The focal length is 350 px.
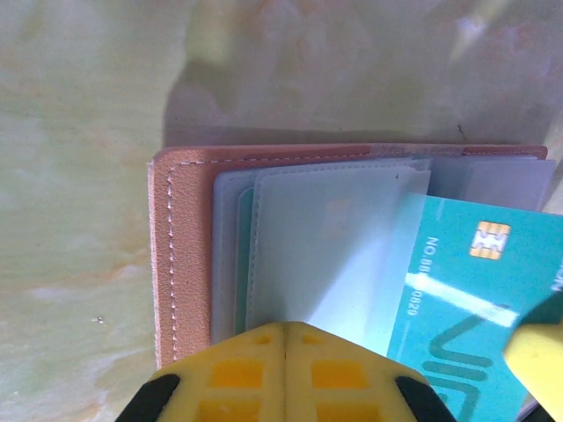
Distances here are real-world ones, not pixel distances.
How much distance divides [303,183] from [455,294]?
0.07 m

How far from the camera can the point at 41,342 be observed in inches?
2.80

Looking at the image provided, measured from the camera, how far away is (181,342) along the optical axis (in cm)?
8.1

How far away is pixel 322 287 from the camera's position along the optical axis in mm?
98

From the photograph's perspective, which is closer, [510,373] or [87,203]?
[87,203]

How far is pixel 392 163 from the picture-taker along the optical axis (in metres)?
0.10

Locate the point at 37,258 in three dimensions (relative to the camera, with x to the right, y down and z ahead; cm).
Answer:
(-4.7, 0.9, 6.6)

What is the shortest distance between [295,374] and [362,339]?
0.06 metres

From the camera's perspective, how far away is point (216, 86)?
2.86 inches

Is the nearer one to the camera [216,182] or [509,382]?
[216,182]

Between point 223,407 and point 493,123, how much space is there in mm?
132

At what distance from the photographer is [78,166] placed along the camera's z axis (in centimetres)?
6.4

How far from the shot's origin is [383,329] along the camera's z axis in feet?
0.39

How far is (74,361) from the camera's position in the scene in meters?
0.08

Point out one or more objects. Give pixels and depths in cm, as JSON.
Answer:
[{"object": "teal credit card", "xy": [475, 291], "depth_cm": 10.6}]

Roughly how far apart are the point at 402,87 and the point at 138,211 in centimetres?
7.9

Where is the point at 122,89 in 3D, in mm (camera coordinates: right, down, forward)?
(-30, -23, 64)
